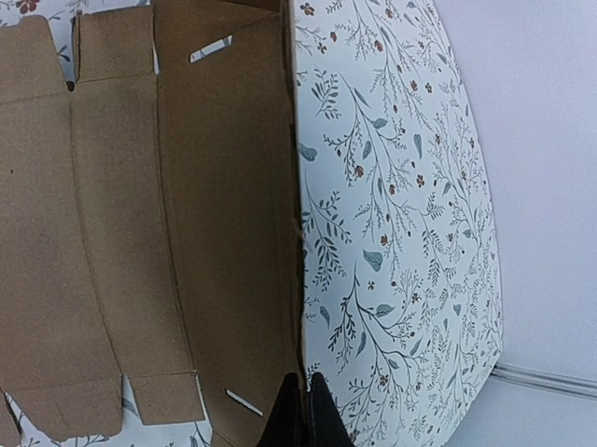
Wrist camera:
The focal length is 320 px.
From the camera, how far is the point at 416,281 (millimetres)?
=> 363 mm.
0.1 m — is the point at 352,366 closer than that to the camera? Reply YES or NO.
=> NO.
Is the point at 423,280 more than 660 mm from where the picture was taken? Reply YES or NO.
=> NO.
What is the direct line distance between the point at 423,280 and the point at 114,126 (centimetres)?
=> 36 cm.
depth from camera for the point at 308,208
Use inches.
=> 11 in.
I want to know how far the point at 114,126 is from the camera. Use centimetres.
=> 16 cm.
